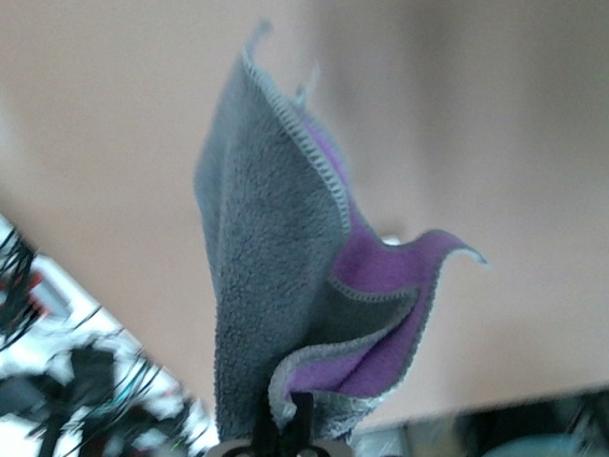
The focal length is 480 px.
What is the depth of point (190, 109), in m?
0.526
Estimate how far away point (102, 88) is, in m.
0.499
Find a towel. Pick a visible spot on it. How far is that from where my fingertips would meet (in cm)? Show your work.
Where the fingertips would meet: at (288, 415), depth: about 16.4 cm
Towel: at (323, 306), depth: about 17.8 cm
Forward = object depth - fingertip depth = 17.8 - 16.4 = 1.4 cm
Right of the fingertips: about 1.2 cm
Down from the fingertips: about -3.5 cm
Total distance = sqrt(forward^2 + right^2 + down^2) = sqrt(1.4^2 + 1.2^2 + (-3.5)^2) = 4.0 cm
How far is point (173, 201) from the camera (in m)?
0.623
